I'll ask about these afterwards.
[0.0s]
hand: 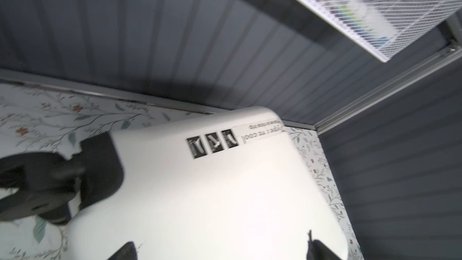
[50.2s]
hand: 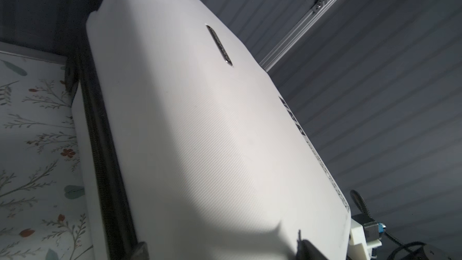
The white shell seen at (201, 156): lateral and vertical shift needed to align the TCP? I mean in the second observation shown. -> 10 mm left / 44 mm up
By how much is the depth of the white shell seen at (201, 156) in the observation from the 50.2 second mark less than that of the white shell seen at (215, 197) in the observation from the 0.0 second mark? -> 116 mm
